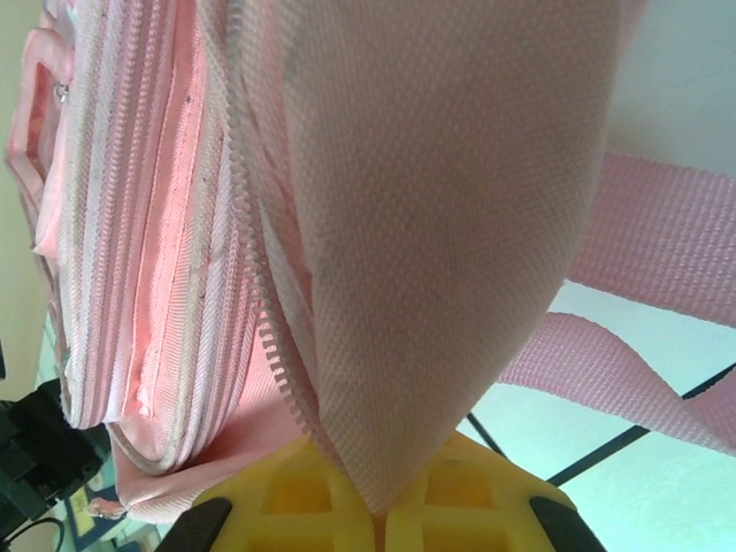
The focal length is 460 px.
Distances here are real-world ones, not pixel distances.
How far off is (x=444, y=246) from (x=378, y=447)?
1.23 inches

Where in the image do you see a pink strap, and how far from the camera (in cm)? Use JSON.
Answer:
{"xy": [667, 242], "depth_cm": 13.0}

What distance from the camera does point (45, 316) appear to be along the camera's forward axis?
0.675 metres

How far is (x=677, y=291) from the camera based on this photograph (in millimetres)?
133

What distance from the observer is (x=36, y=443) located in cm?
25.4

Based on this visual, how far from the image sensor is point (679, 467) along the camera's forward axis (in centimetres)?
14.6

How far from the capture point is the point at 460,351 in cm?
7.1

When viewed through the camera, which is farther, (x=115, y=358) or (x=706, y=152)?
(x=115, y=358)

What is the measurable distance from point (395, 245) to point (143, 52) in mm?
103

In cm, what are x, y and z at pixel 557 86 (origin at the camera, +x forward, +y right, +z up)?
(6.4, 2.7, 2.8)

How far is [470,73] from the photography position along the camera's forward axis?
0.196 feet

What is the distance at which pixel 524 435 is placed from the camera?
0.588 feet

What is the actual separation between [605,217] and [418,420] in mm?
102

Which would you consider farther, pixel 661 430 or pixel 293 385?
pixel 661 430

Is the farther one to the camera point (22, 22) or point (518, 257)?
point (22, 22)

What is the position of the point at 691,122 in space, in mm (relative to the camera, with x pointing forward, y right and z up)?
(134, 96, 47)

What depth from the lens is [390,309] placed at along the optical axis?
0.215 ft

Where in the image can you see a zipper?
[260, 300]

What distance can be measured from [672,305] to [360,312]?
0.384 feet
